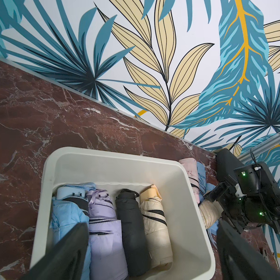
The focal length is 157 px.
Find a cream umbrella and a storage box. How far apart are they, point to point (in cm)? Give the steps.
Cream umbrella: pixel (155, 223), depth ≈ 36.8 cm
Storage box: pixel (116, 167), depth ≈ 32.0 cm
Difference across the image ≈ 15.4 cm
Depth difference = 36.8 - 32.0 = 4.8 cm
Total distance = sqrt(difference across the image^2 + depth difference^2) = sqrt(15.4^2 + 4.8^2) = 16.1 cm
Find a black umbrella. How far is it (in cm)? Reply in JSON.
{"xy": [133, 230], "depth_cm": 34.0}
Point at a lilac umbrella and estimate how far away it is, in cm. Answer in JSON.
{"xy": [104, 233], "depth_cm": 30.0}
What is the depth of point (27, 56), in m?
0.457
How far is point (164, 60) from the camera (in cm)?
49.8
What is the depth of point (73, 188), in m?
0.313
